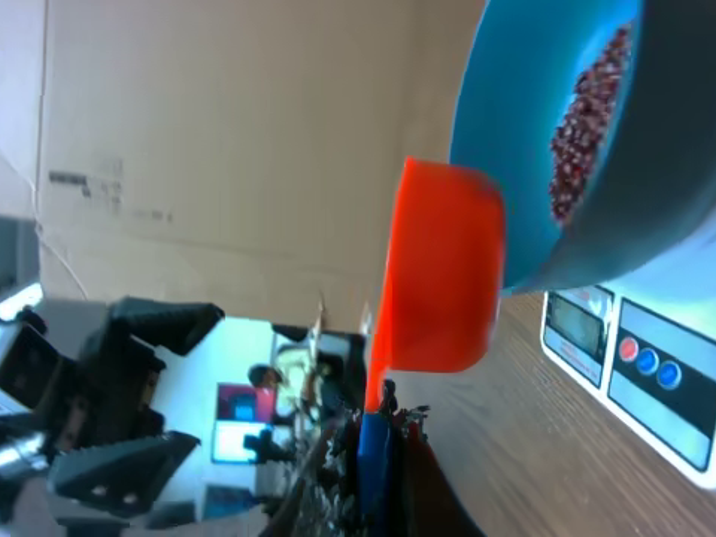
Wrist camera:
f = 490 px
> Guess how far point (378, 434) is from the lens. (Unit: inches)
3.2
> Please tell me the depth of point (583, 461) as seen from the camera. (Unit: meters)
0.283
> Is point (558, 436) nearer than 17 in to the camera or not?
Yes.
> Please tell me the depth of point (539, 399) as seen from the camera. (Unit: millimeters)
341
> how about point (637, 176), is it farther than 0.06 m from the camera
Yes.
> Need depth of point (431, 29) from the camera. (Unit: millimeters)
830
